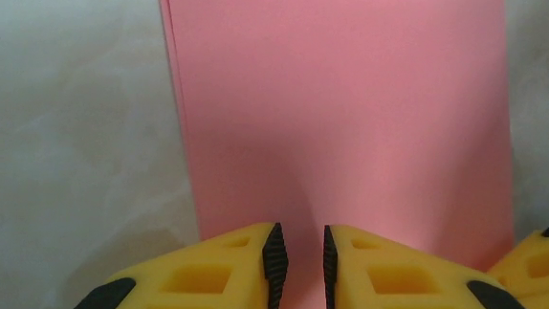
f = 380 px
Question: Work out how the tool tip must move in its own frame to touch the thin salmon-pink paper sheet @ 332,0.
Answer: 8 mm right, 53 mm up, 30 mm forward

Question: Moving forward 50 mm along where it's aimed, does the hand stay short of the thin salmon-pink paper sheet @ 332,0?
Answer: No

